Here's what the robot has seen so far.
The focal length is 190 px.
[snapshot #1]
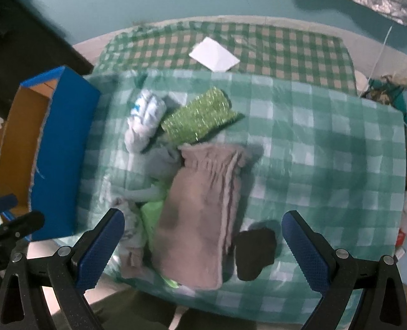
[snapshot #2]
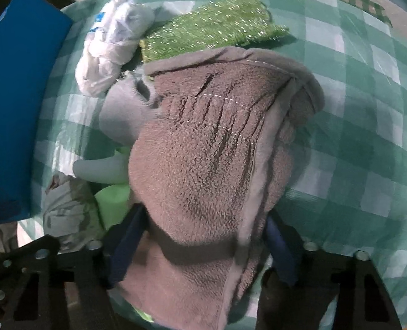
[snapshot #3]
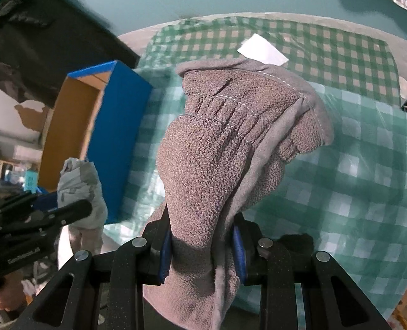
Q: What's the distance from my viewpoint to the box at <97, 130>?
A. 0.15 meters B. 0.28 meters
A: B.
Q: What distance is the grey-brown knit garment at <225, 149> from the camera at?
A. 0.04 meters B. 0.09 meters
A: B.
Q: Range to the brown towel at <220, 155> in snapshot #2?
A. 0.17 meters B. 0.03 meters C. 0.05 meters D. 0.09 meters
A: D.
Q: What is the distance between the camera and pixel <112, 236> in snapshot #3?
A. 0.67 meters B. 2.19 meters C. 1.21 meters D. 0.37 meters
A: D.
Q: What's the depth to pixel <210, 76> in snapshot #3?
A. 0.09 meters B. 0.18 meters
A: A.
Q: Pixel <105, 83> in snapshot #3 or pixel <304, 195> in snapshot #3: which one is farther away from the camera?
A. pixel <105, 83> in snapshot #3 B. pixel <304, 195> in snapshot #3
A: A.
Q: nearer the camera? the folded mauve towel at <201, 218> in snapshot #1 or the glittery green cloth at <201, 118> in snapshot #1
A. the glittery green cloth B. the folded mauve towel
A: B.
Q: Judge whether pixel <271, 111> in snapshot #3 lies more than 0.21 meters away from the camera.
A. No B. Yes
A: A.
